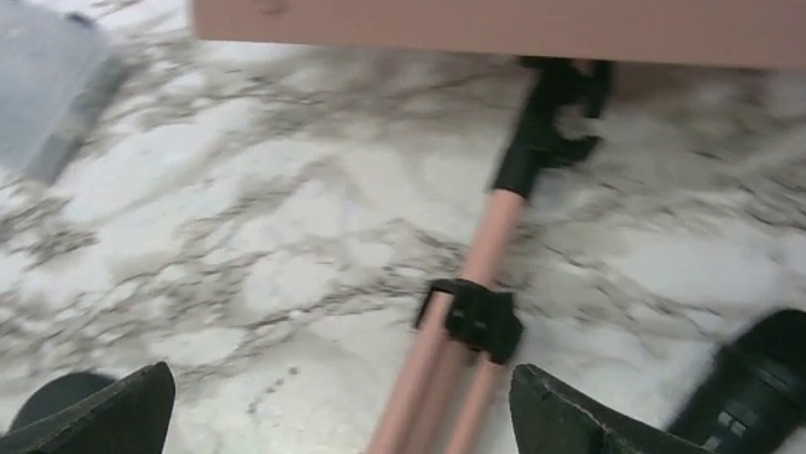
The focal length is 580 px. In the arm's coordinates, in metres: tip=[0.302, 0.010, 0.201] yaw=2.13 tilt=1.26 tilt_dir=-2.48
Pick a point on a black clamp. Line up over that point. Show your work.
Black clamp: at (482, 320)
Where the gripper would land: (452, 450)
Offset right in the image ≈ 0.024 m
Offset up in the image ≈ 0.057 m
Image right, in the arm's axes = (cos(yaw), sin(yaw)) = (cos(2.13), sin(2.13)) = (-0.531, 0.848)
Image up, in the arm's axes = (-sin(yaw), cos(yaw)) = (-0.848, -0.531)
Move = offset right × image right + offset up × image up = 0.024 × (-0.531, 0.848) + 0.057 × (-0.848, -0.531) = (-0.061, -0.010) m
Target = tip + move = (0.302, 0.010) + (-0.061, -0.010) = (0.241, 0.000) m
Length of the move = √((-0.061)² + (-0.010)²) = 0.062 m
Lined up already (within 0.02 m)? 0.062 ≥ 0.02, so no
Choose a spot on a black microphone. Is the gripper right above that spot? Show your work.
Black microphone: at (764, 389)
Where the gripper would land: (452, 450)
Offset right in the image ≈ 0.138 m
Offset up in the image ≈ 0.015 m
Image right, in the arm's axes = (cos(yaw), sin(yaw)) = (cos(2.13), sin(2.13)) = (-0.531, 0.848)
Image up, in the arm's axes = (-sin(yaw), cos(yaw)) = (-0.848, -0.531)
Move = offset right × image right + offset up × image up = 0.138 × (-0.531, 0.848) + 0.015 × (-0.848, -0.531) = (-0.086, 0.109) m
Target = tip + move = (0.302, 0.010) + (-0.086, 0.109) = (0.216, 0.119) m
Length of the move = √((-0.086)² + 0.109²) = 0.139 m
Lined up (within 0.02 m)? 0.139 ≥ 0.02, so no
